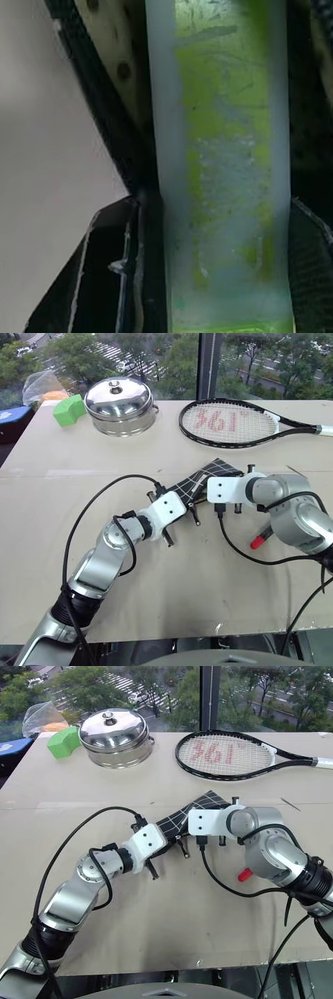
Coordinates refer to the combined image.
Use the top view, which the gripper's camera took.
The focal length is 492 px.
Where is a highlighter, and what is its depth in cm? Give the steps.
Pixel: (219, 159)
Opposite edges: (159, 179), (289, 173)
Apparent size = sqrt((289 - 159)^2 + (179 - 173)^2) = 130 px
True size: about 2.3 cm
Distance = focal length * true size / apparent size = 492 * 2.3 / 130 = 8.7 cm
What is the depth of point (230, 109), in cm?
8.4
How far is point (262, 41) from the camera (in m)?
0.082
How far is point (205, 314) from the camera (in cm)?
9.2
